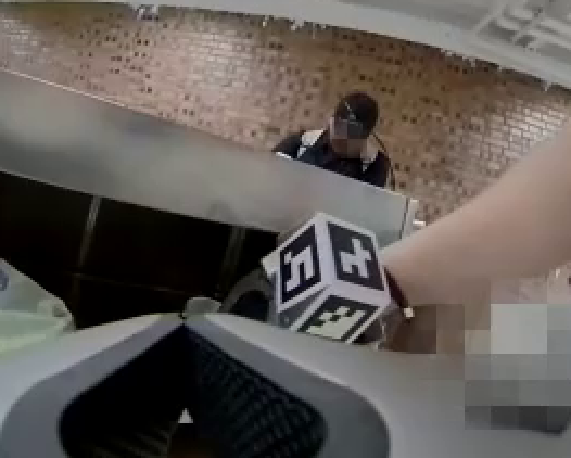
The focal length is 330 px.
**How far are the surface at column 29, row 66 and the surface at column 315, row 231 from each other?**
3.12 metres

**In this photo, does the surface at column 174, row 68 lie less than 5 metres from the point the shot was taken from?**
Yes

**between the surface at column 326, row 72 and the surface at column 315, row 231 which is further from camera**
The surface at column 326, row 72

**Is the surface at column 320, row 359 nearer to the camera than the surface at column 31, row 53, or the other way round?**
The surface at column 320, row 359

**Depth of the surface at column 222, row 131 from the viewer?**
2.22 metres

